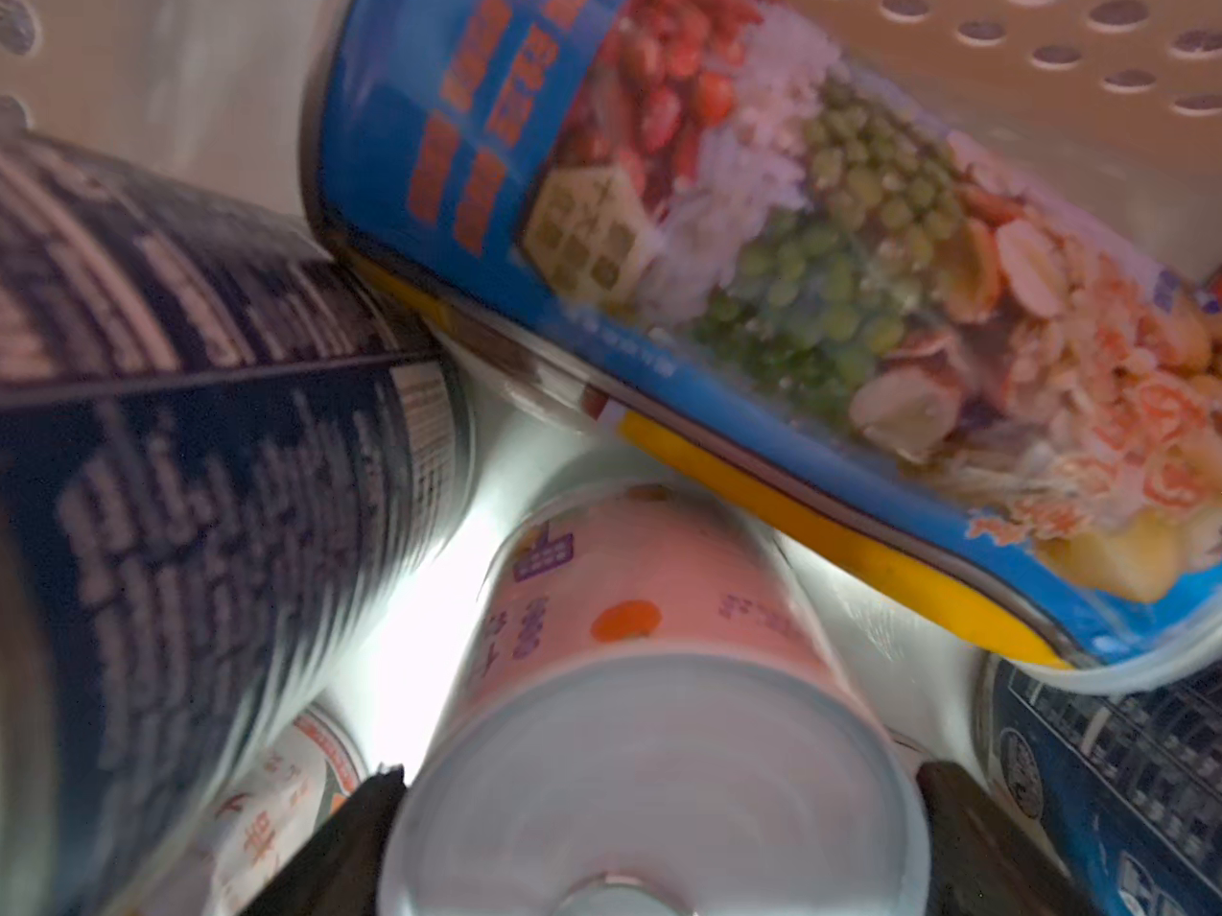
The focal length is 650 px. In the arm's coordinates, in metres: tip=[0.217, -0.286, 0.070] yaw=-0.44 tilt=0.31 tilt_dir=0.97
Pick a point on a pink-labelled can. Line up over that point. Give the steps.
Pink-labelled can: pixel (662, 832)
Spot straight below the gripper: (659, 799)
Error right in the picture ≈ -0.001 m
Error up in the picture ≈ 0.009 m, ignoring height (the point only appears below the landing spot because of the viewpoint)
Picture right, in the arm's axes = (cos(yaw), sin(yaw)) = (cos(-0.44), sin(-0.44)) = (0.905, -0.426)
Picture up, in the arm's axes = (-sin(yaw), cos(yaw)) = (0.426, 0.905)
Move = error right × picture right + error up × picture up = -0.001 × (0.905, -0.426) + 0.009 × (0.426, 0.905) = (0.003, 0.009) m
Goal = tip + move = (0.217, -0.286) + (0.003, 0.009) = (0.220, -0.277) m
Length of the move = √(0.003² + 0.009²) = 0.009 m
Lined up to begin with (within 0.02 m)? 0.009 < 0.02, so yes
